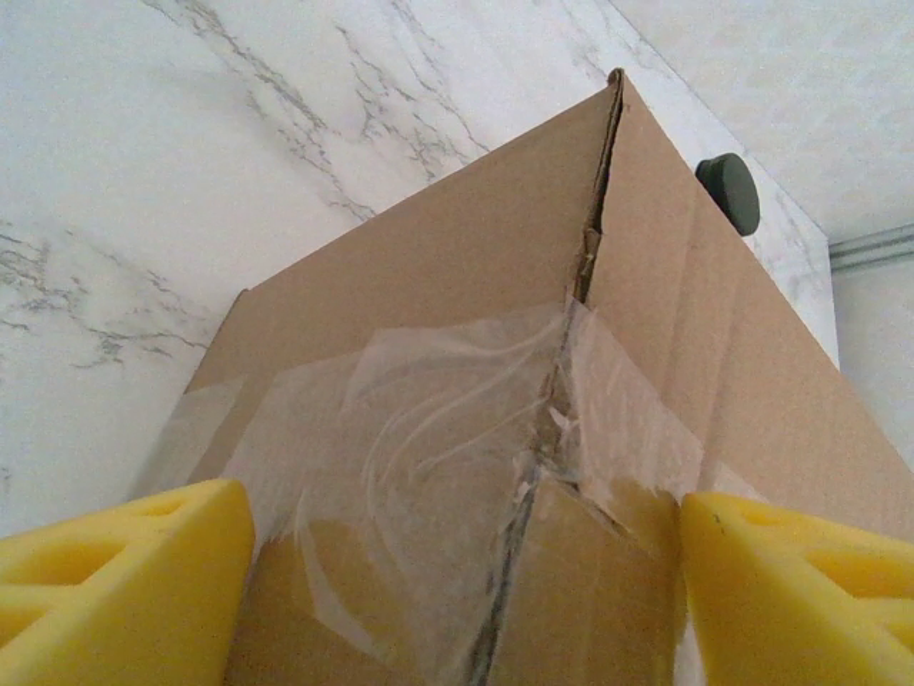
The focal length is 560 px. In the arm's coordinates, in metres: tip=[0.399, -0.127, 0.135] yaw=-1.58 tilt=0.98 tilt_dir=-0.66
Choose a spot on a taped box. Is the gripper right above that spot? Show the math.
Taped box: at (467, 408)
Going straight down, the gripper lands at: (460, 514)
Gap right in the picture ~ -0.009 m
Gap up in the picture ~ 0.017 m
Picture right, in the arm's axes = (cos(yaw), sin(yaw)) = (cos(-1.58), sin(-1.58)) = (-0.009, -1.000)
Picture up, in the arm's axes = (-sin(yaw), cos(yaw)) = (1.000, -0.009)
Move = gap right * picture right + gap up * picture up = -0.009 * (-0.009, -1.000) + 0.017 * (1.000, -0.009) = (0.017, 0.009) m
New position = tip + move = (0.399, -0.127) + (0.017, 0.009) = (0.416, -0.118) m
Distance to move = sqrt(0.017**2 + 0.009**2) = 0.019 m
Lined up (within 0.02 m)? 0.019 < 0.02, so yes
